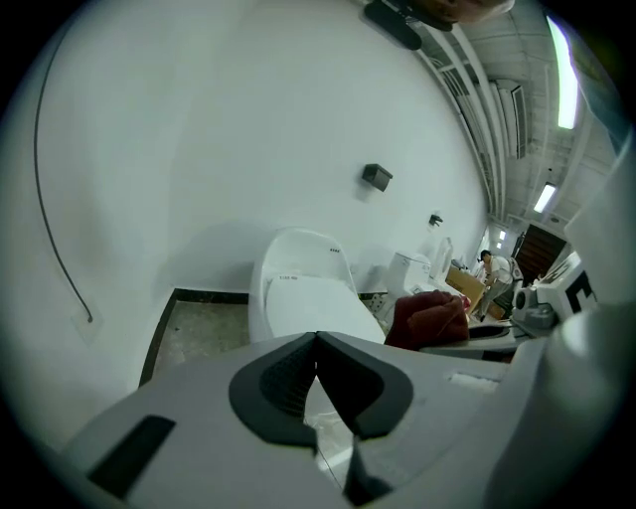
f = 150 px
> From this vantage point, how far off is the spot at (274, 146)? [centimeters] Leave out the unit.
64.2
> Less than 200 cm between the lens and the spot at (431, 280)?
Yes.
> Roughly how far is the spot at (292, 264) from the spot at (281, 296) in the actual scene? [centimeters] Leave out the unit.
17.3
> From the camera, how far is the spot at (278, 373)? [centimeters] Leave out the unit.
6.4
> What's the camera-distance offset of the spot at (281, 296) beyond the spot at (274, 335)? [centimeters] Leave out the unit.
12.5
> So is the spot at (326, 292) further from the camera than 80 cm, would you say?
No.
> How far does the camera sit from the spot at (292, 264)? [centimeters] Leave out the unit.
59.3
